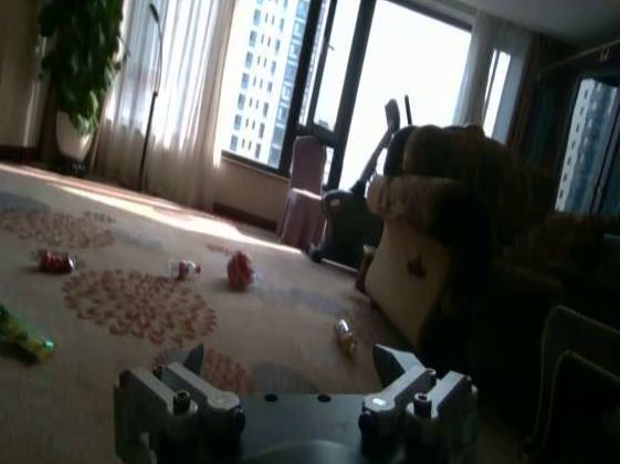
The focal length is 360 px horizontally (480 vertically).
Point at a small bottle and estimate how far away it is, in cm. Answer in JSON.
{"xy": [344, 330], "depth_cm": 157.8}
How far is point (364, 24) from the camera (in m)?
4.09
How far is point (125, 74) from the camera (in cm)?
384.5
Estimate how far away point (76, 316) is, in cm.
112.6
